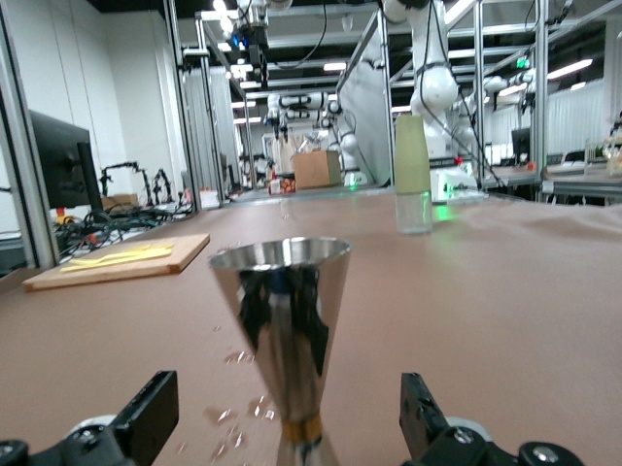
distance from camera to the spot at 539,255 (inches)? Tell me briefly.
The distance between the lens and the spot at 539,255 is 20.1 in.
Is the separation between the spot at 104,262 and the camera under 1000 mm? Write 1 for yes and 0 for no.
1
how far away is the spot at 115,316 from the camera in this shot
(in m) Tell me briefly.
The spot at 115,316 is at a depth of 0.433 m.
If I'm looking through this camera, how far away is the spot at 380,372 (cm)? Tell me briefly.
From the viewpoint of this photo, the spot at 380,372 is 26.0 cm away.
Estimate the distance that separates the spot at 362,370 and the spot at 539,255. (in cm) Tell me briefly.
From the spot at 362,370 to the spot at 539,255 it is 37.3 cm.
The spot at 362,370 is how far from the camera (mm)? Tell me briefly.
From the viewpoint of this photo, the spot at 362,370 is 265 mm away.
